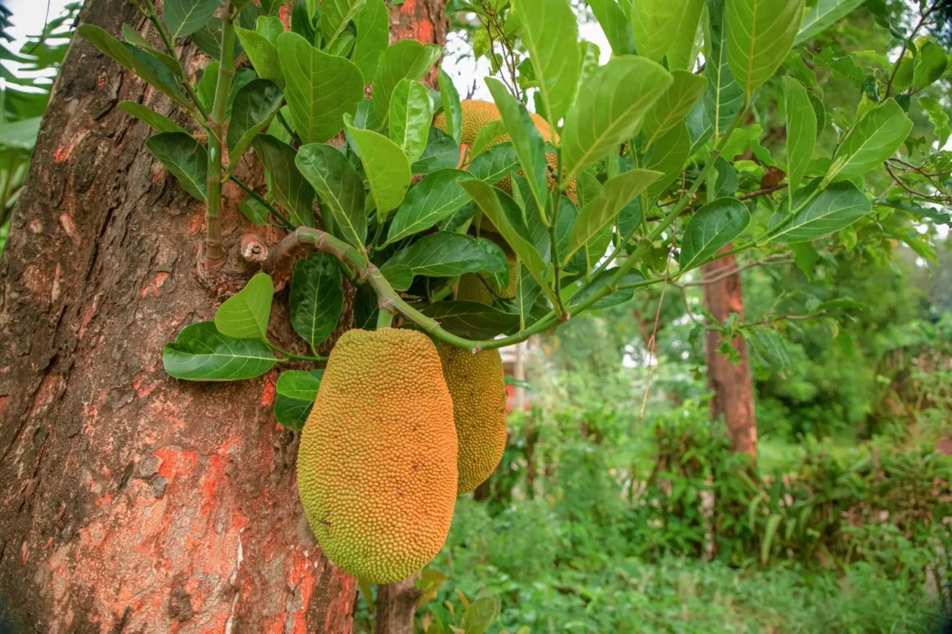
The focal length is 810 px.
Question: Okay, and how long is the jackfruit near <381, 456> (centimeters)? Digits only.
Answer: 35.3

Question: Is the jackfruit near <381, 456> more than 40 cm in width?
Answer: no

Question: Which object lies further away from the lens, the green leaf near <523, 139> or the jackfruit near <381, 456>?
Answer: jackfruit

